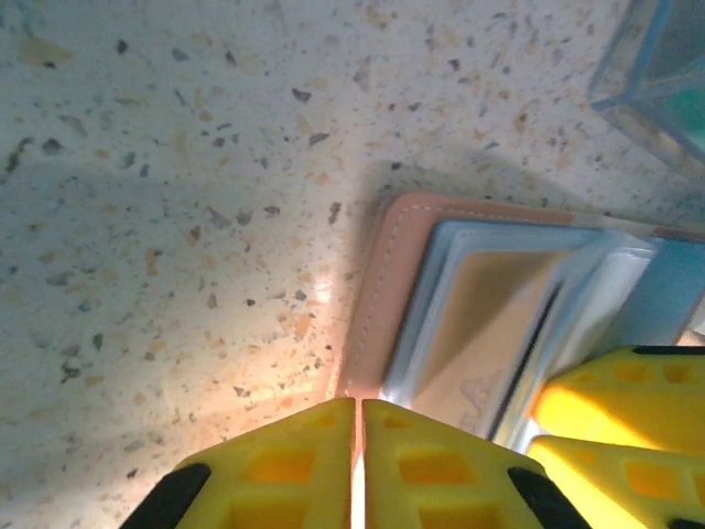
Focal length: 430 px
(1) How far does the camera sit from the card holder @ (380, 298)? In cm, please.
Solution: I'd estimate 9.0 centimeters.
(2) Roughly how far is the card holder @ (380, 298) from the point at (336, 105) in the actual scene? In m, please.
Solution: Around 0.039 meters.
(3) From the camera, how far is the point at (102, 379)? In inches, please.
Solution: It's roughly 2.9 inches from the lens.
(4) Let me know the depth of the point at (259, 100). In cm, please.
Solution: It's roughly 6.7 centimeters from the lens.
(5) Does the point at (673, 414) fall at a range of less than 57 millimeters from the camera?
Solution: No
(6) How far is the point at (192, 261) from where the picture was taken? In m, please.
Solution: That's 0.072 meters.
